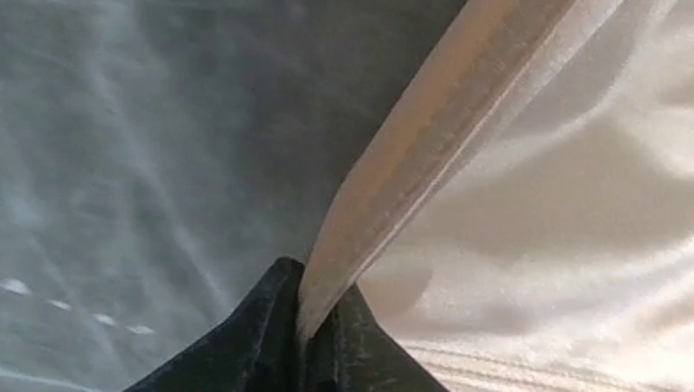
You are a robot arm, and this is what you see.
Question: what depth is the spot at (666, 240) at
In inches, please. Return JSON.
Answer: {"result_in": 7.9}

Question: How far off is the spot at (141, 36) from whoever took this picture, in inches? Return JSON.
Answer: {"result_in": 5.8}

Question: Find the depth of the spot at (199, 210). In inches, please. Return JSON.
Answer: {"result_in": 6.6}

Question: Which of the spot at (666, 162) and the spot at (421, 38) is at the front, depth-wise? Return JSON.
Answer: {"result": "spot at (421, 38)"}

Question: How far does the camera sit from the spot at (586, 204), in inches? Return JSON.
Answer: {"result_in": 7.5}

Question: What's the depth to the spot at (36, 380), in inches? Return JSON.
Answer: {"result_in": 7.1}

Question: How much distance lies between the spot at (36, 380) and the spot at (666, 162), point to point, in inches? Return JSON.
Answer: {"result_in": 6.4}

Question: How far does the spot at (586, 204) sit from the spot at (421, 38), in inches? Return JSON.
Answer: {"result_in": 2.5}

